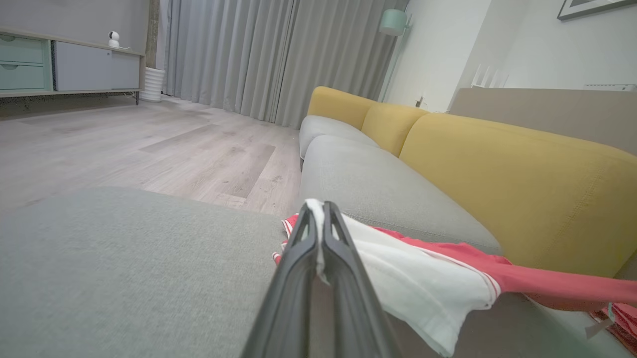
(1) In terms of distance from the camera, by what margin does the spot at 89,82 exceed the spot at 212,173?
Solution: Depth difference is 0.36 m.
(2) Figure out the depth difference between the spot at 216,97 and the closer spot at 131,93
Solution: It's 0.86 m deeper.
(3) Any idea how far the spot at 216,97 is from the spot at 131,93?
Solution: roughly 1.07 m
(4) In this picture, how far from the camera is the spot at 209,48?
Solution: About 3.20 m.
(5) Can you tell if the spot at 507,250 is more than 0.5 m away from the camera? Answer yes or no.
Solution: Yes.
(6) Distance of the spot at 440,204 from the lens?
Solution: I'd estimate 0.76 m.
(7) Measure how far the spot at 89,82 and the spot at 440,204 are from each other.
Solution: Estimated: 2.48 m.
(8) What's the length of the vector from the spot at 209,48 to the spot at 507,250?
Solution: Straight line: 3.82 m.
